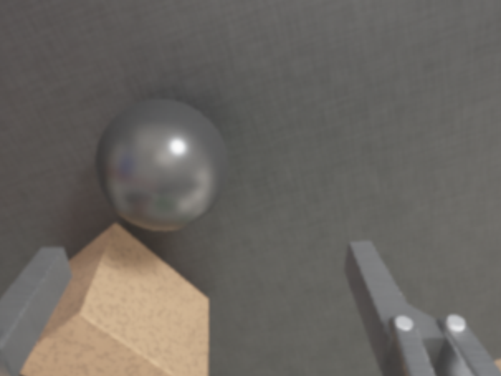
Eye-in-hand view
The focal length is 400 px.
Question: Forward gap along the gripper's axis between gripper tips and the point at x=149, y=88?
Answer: About 7cm

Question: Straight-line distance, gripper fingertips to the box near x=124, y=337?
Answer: About 5cm

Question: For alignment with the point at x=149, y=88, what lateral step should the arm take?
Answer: 3cm to the left

